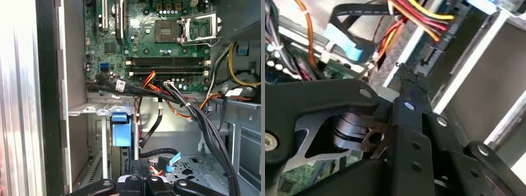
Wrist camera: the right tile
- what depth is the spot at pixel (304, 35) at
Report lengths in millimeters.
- Looks like 321 mm.
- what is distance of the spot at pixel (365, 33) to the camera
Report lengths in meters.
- It's about 0.330 m away.
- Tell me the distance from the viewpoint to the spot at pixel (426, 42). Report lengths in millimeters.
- About 193 mm from the camera.
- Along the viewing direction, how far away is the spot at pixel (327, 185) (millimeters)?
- Around 71 mm.
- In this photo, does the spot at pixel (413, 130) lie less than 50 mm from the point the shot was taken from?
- no
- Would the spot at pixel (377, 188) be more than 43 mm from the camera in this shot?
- yes
